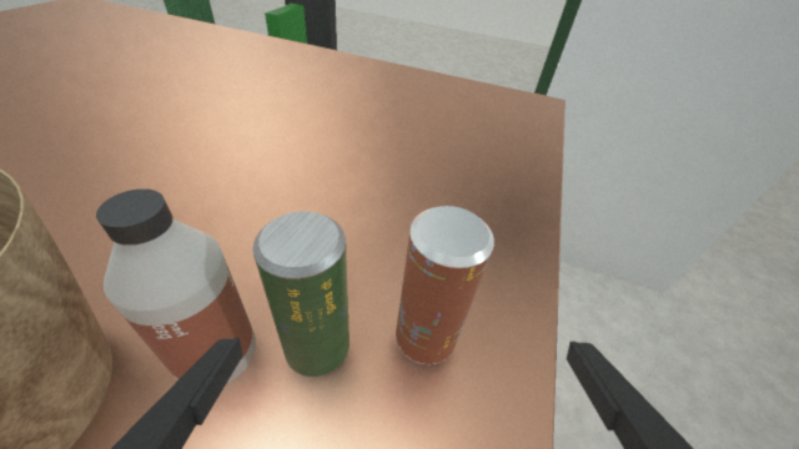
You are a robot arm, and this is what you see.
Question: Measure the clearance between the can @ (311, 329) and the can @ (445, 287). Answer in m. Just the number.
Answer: 0.04

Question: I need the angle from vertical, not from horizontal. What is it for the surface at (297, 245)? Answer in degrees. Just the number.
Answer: 90

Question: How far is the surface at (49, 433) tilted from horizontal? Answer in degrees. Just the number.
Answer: 81

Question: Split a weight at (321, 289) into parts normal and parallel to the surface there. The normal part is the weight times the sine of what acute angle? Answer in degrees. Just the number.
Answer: 0

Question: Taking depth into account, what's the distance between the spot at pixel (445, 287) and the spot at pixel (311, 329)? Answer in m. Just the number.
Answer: 0.09

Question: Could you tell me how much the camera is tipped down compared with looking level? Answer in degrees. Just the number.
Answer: 44

